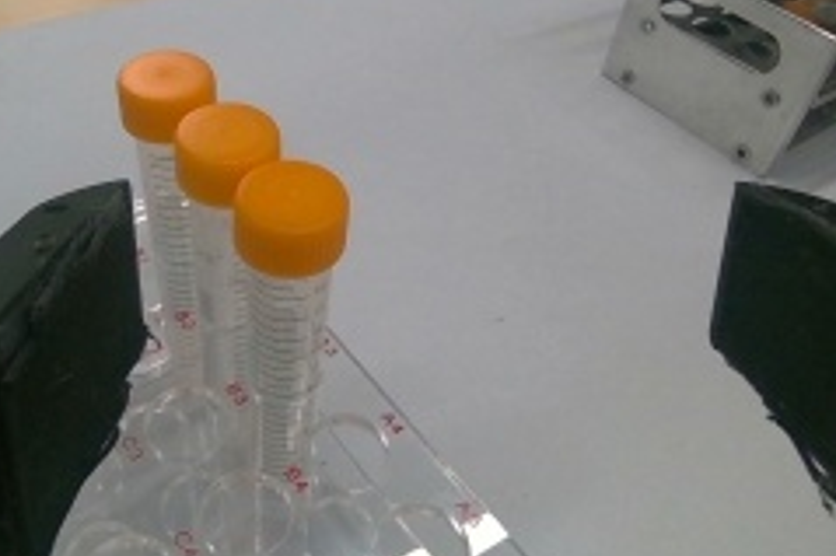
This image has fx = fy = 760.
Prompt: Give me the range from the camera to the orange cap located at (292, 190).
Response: 13.6 cm.

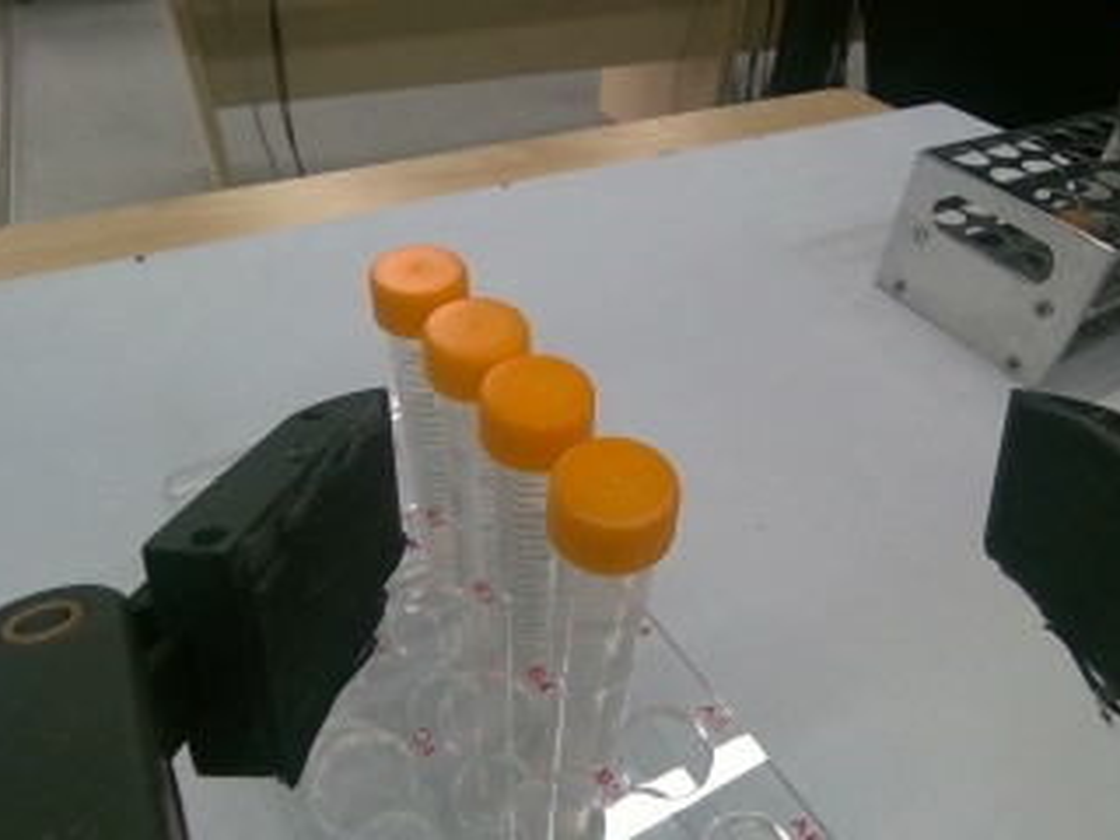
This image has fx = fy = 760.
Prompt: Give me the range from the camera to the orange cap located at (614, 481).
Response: 12.0 cm.

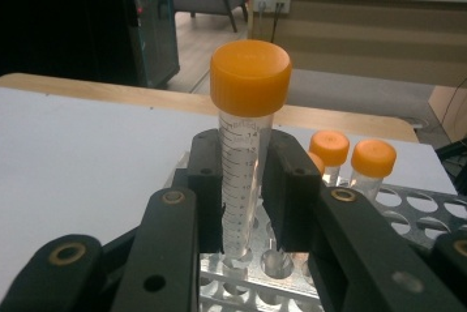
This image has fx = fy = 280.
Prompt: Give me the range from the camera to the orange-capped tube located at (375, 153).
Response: 14.7 cm.

